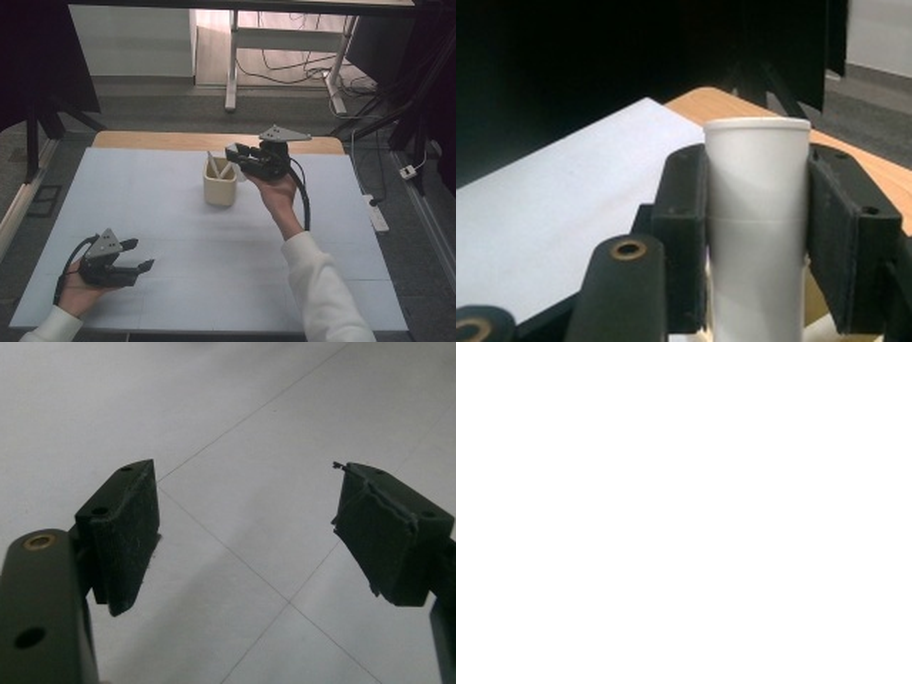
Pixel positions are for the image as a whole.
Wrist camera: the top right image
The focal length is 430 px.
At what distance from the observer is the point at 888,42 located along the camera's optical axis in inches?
61.61

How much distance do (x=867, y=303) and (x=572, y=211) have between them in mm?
382

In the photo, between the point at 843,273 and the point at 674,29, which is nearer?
the point at 843,273

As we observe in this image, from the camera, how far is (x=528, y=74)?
812mm

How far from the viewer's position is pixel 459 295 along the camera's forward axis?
36.9 cm

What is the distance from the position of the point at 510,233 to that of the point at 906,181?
378 mm

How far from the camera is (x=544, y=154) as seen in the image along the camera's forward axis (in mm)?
520

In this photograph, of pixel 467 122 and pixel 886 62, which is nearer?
pixel 467 122

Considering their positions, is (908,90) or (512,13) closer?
(512,13)

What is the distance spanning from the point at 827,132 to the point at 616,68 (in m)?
0.88

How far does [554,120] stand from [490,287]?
556mm

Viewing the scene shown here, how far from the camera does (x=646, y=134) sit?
51.6cm

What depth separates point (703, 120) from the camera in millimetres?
556

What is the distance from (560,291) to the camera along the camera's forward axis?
0.35 metres

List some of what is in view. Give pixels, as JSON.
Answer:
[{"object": "white tube", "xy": [755, 217]}]

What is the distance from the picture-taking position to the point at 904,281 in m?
0.06

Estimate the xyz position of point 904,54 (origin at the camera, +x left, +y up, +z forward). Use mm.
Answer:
(-828, 436, 1541)

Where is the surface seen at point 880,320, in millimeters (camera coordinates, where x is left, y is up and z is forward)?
(-34, -26, 72)
